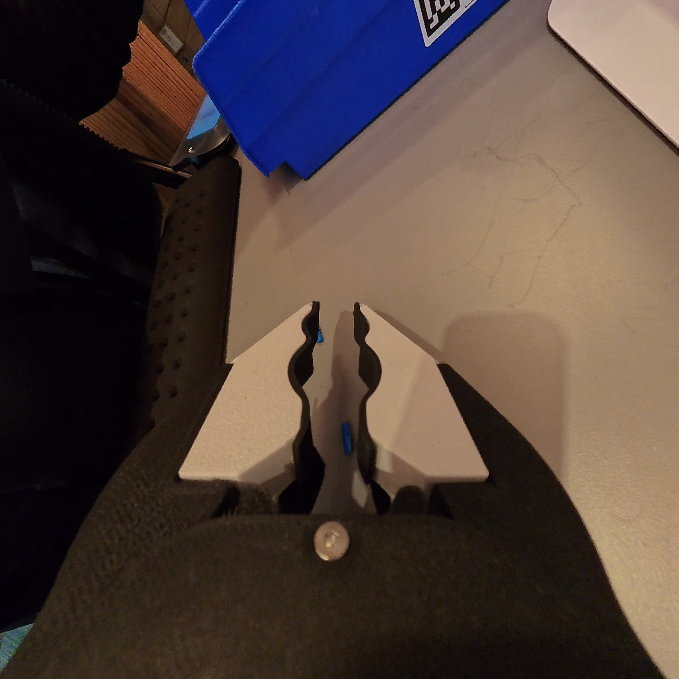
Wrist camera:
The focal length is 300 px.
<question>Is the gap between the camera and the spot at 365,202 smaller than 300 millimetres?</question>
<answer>Yes.</answer>
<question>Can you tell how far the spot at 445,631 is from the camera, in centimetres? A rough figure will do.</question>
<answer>4 centimetres, roughly.</answer>
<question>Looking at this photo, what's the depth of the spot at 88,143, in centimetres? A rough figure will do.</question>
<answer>The spot at 88,143 sits about 26 centimetres away.</answer>
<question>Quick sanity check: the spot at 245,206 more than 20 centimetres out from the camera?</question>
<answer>Yes.</answer>
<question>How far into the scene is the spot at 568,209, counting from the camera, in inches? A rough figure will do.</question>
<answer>Close to 5 inches.</answer>
